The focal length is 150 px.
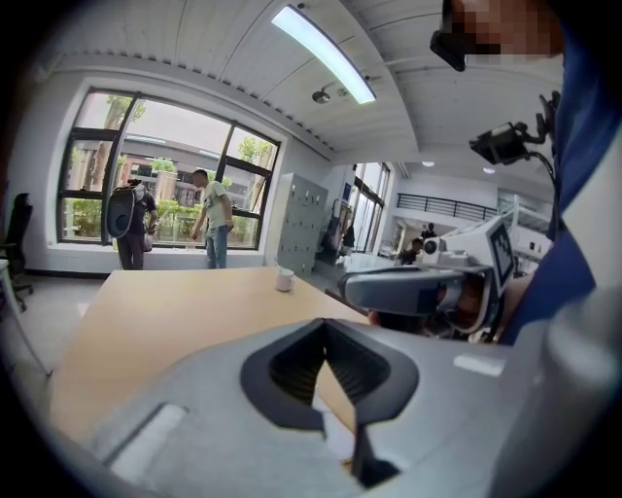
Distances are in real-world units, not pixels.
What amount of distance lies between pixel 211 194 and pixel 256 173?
1026mm

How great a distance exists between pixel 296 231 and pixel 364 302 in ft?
7.622

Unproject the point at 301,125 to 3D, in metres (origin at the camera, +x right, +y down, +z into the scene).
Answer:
(-0.241, -2.131, 2.157)

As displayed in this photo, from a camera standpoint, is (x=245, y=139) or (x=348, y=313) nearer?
(x=348, y=313)

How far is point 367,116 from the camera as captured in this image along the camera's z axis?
157.8 centimetres

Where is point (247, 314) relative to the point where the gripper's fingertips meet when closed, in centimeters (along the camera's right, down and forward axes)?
(-24.4, 18.5, 34.3)

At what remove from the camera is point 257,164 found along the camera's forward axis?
2.256m

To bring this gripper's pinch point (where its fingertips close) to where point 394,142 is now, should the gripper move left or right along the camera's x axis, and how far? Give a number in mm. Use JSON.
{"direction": "right", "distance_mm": 1314}

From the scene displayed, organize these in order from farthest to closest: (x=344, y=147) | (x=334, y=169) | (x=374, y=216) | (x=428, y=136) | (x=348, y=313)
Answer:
(x=374, y=216) → (x=334, y=169) → (x=344, y=147) → (x=428, y=136) → (x=348, y=313)

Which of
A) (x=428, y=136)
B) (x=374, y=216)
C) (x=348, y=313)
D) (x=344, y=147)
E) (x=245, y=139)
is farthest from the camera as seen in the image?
(x=374, y=216)

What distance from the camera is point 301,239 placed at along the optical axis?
2503 mm

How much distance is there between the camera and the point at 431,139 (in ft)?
5.091

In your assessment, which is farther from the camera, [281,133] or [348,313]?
[281,133]

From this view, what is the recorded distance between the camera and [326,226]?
10.821ft

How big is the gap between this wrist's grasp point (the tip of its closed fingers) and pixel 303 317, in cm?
46.5

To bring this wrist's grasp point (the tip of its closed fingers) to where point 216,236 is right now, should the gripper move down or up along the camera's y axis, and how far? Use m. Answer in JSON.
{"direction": "up", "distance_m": 0.167}

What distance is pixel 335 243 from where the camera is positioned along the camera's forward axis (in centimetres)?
333.4

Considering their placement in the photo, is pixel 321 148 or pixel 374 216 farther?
pixel 374 216

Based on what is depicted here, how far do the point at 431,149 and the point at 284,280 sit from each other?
271.0cm

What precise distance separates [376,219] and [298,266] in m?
3.553

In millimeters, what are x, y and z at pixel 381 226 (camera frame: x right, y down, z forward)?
(2318, -697, 4846)

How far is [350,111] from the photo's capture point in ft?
5.168

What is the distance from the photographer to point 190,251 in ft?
5.647

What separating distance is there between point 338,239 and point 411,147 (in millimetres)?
2333

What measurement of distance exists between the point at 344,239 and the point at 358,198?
1.444 m

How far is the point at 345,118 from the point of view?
5.719 feet

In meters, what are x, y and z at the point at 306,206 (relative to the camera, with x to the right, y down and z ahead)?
(-0.145, -0.658, 2.389)
